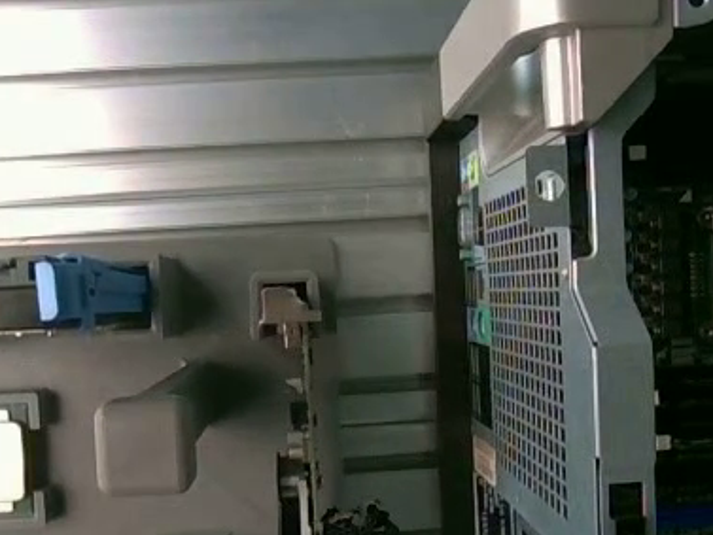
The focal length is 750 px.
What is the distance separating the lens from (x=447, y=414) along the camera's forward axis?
1.172 ft

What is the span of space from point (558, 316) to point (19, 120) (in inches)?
10.94

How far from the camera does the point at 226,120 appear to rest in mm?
371

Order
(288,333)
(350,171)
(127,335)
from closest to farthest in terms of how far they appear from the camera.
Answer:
(288,333)
(127,335)
(350,171)

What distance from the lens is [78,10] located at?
36.8cm

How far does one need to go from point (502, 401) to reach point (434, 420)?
0.247ft

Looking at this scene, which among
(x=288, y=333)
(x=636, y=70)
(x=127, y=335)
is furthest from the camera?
(x=127, y=335)

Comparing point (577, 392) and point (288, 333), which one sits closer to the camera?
point (577, 392)

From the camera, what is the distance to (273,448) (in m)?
0.36

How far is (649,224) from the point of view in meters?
0.36

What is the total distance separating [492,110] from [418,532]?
20.8 cm

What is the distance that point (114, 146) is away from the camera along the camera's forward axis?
0.37 m

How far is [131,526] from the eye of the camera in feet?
1.16

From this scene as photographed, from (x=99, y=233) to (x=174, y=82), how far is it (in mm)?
84

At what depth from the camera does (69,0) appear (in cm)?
36.8

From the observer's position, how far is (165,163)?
369 mm

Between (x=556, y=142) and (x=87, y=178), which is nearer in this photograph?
(x=556, y=142)

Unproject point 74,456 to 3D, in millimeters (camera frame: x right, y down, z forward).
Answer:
(-138, 93, 353)

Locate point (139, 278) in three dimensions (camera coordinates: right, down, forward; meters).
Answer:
(-0.091, 0.005, 0.309)

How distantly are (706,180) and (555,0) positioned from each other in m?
0.20

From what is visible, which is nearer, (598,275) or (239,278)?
(598,275)

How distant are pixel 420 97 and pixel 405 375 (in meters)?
0.14

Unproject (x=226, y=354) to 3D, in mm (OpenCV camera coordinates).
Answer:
(-64, 43, 363)
